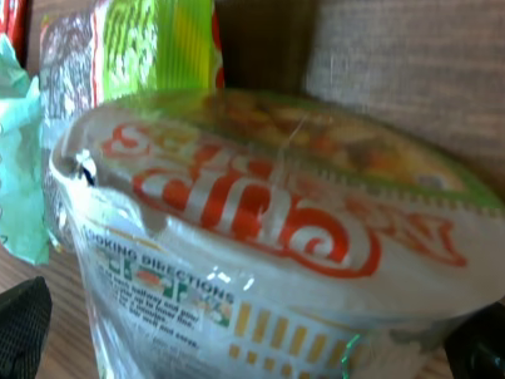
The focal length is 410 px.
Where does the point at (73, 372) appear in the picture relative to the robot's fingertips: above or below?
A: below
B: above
A
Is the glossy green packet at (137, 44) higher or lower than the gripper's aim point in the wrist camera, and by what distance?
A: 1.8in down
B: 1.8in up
B
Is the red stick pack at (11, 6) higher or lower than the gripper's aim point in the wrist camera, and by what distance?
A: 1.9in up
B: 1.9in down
A
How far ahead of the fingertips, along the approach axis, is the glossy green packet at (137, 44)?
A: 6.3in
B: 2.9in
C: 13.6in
B
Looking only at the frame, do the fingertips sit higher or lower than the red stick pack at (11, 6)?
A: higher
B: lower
B
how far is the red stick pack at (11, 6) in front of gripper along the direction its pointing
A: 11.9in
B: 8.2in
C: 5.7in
B
